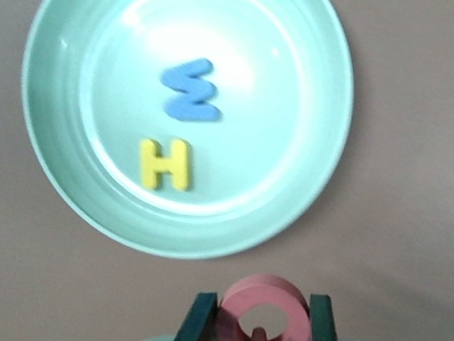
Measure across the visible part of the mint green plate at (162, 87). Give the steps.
Physical span ≈ 19.8 cm
Endpoints: (23, 87), (352, 87)
Span in the image = 352 − 23 = 329 px
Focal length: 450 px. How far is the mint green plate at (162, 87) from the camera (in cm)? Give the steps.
Depth = focal length × physical span / span in the image = 450 × 19.8 / 329 = 27.1 cm
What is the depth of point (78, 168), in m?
0.283
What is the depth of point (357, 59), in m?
0.277
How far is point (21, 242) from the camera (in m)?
0.305
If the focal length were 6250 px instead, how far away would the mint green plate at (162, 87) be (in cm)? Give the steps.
Depth = focal length × physical span / span in the image = 6250 × 19.8 / 329 = 376.1 cm
